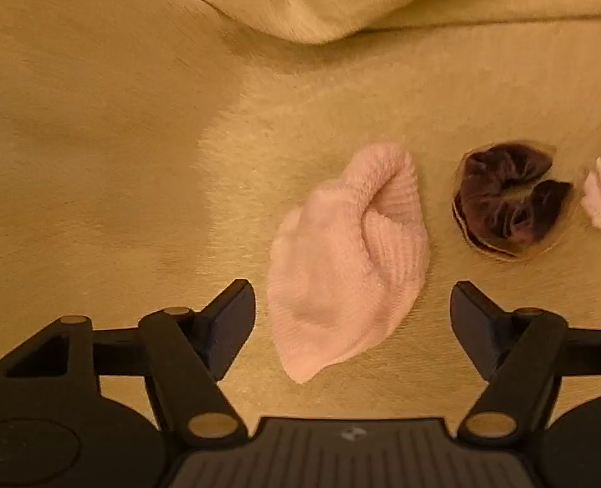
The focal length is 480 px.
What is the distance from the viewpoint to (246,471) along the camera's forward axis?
0.057 meters

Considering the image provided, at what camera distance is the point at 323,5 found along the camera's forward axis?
0.812 feet

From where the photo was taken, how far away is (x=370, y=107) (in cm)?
26.2

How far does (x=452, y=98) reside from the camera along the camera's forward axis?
0.815 feet

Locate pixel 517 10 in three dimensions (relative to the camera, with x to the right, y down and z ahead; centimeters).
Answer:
(13.0, -13.9, 24.5)

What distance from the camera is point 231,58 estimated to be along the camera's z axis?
0.887ft

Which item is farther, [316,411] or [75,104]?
[316,411]

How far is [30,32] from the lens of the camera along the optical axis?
154 mm

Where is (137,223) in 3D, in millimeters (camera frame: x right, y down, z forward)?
(-76, -8, 217)

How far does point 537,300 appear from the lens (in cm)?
19.3

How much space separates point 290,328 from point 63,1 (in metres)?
0.171

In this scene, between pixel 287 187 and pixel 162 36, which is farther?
pixel 287 187

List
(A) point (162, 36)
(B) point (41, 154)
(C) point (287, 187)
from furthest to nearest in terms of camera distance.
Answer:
1. (C) point (287, 187)
2. (A) point (162, 36)
3. (B) point (41, 154)

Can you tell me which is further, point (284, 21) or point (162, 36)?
point (284, 21)

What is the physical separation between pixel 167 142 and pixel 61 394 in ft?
0.601

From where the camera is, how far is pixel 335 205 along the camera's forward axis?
185 millimetres

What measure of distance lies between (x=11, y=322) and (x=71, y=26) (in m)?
0.120

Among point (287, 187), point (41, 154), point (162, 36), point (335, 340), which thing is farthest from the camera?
point (287, 187)

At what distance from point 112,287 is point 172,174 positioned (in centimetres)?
6.8

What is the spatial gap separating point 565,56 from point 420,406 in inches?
8.12

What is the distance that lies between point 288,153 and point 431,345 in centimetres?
12.7

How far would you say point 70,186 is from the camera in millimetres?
181

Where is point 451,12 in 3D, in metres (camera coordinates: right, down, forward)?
(0.091, -0.140, 0.259)
